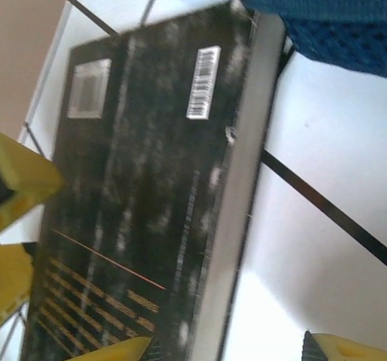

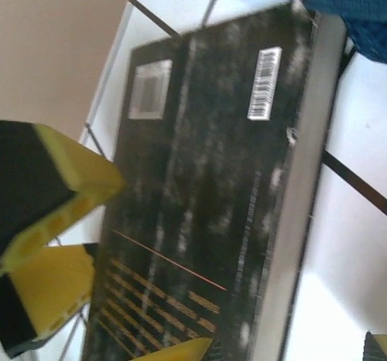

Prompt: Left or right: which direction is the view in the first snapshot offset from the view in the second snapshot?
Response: right

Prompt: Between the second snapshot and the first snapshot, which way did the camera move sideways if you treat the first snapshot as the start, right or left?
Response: left

